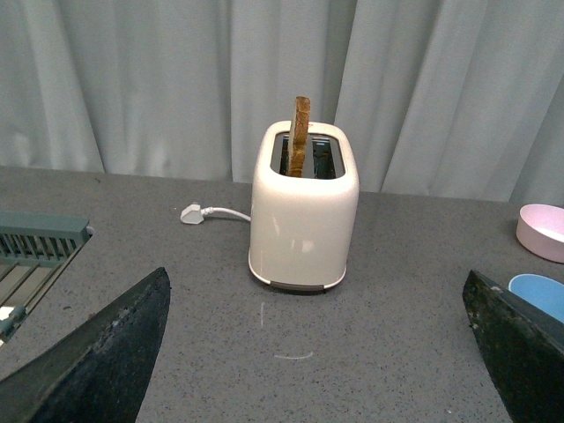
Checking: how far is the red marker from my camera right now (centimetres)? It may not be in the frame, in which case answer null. null
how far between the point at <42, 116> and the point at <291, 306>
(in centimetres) Close to 61.9 cm.
